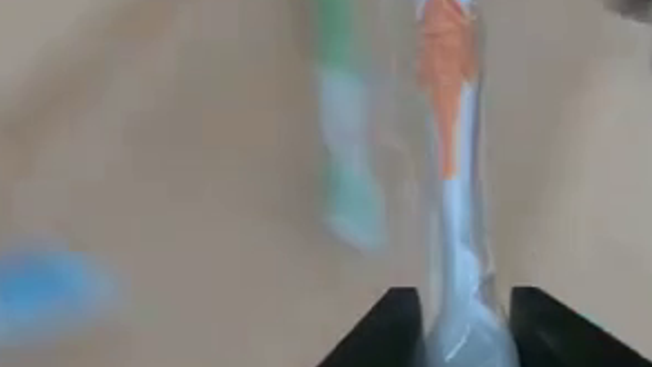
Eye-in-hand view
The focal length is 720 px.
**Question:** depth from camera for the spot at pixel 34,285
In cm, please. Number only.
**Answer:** 19.9

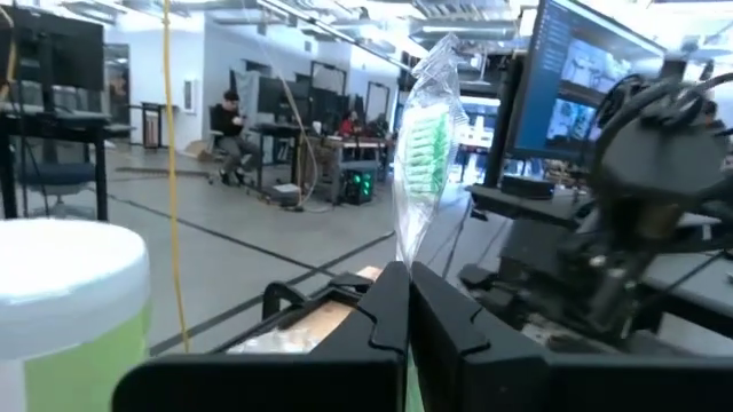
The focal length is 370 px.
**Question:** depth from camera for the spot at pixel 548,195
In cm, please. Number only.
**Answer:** 102.3

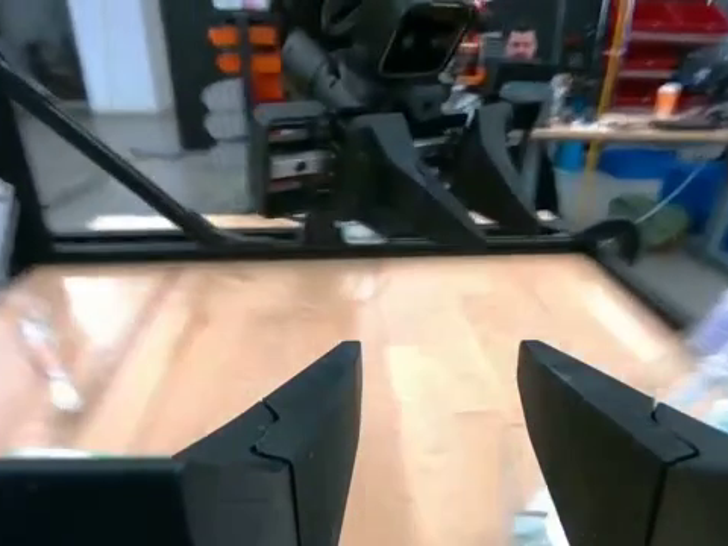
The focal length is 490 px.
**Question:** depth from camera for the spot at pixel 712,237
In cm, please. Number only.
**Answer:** 269.2

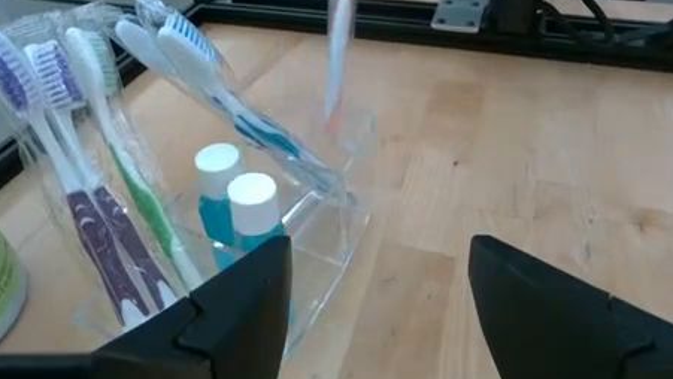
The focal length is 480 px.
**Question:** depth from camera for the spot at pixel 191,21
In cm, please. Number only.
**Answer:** 56.7

